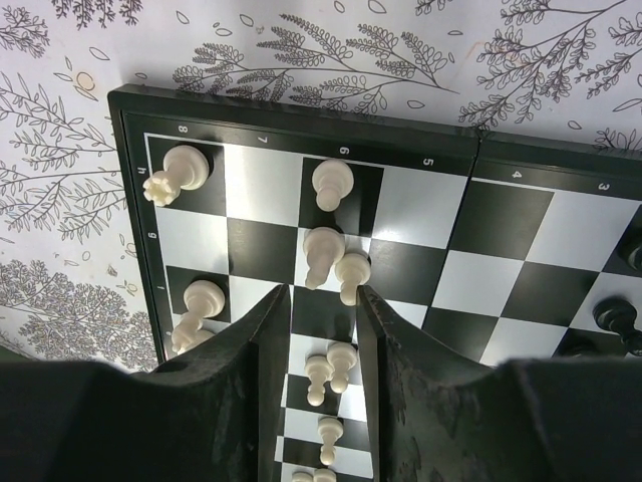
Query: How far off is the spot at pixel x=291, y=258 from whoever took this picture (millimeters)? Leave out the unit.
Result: 178
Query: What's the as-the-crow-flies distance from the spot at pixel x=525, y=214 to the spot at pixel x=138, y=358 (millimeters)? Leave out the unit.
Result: 242
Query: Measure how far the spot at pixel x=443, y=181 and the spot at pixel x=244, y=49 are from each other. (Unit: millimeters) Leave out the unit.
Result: 91
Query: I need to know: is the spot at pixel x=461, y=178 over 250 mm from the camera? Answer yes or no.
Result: No
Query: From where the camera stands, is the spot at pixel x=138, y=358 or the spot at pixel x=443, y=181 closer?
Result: spot at pixel x=443, y=181
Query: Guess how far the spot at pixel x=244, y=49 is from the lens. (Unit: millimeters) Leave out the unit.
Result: 149
